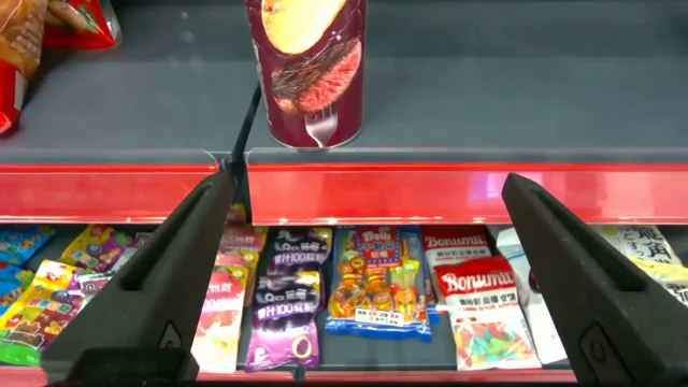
distance camera to pixel (34, 263) (centimeters) ... 60.4
pixel (347, 219) depth from viewpoint (centimeters) ... 24.1
farther from lens, pixel (557, 111) or pixel (608, 290) ... pixel (557, 111)
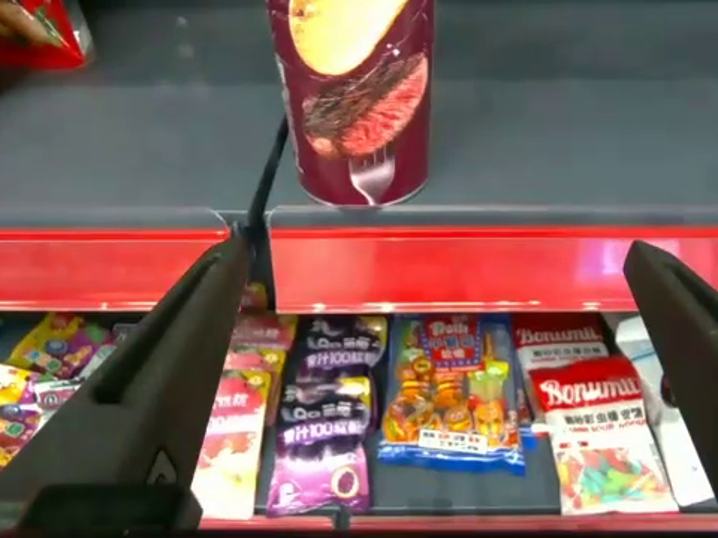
distance camera to pixel (334, 44) (centimeters) ... 17.9
pixel (437, 484) depth from viewpoint (centimeters) ... 55.2
farther from lens, pixel (513, 422) or pixel (157, 287) ... pixel (513, 422)
